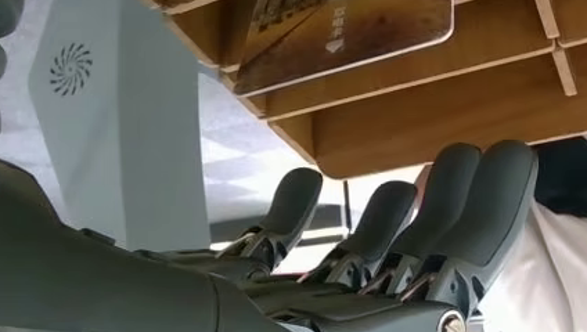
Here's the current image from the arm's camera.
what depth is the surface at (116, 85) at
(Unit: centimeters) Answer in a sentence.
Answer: It's roughly 86.1 centimetres from the lens.
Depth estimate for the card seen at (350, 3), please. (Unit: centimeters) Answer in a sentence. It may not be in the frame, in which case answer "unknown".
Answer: The depth is 13.8 centimetres.
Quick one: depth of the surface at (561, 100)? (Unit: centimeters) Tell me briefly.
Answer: 18.4 centimetres from the camera.
